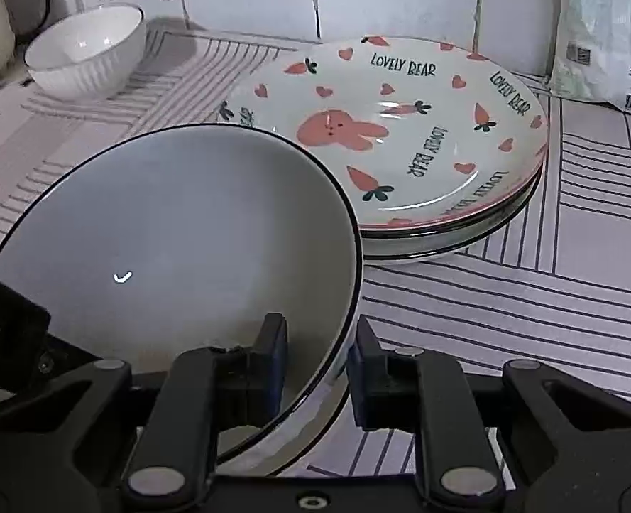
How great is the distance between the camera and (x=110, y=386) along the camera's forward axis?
0.081m

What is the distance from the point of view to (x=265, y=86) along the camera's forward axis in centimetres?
34.2

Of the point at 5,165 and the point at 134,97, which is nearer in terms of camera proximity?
the point at 5,165

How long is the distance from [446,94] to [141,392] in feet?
1.031

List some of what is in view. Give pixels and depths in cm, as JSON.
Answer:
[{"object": "white plastic packet", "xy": [613, 23], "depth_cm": 31.4}]

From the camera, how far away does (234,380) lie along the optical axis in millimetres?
98

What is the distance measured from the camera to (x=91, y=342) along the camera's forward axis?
0.152 meters

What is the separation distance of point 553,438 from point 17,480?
7.1 cm

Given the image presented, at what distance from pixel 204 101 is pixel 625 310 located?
348 millimetres

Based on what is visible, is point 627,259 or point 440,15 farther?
point 440,15

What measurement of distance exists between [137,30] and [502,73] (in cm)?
29.8

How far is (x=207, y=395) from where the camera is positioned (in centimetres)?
8.2

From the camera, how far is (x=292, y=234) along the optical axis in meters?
0.148

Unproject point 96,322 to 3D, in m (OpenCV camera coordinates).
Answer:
(-0.068, 0.022, 0.153)

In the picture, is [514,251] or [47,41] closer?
[514,251]

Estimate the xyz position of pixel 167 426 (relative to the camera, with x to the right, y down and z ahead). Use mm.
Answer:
(-21, 25, 71)

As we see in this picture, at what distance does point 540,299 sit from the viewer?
0.850ft

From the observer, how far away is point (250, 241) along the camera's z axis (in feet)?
0.514
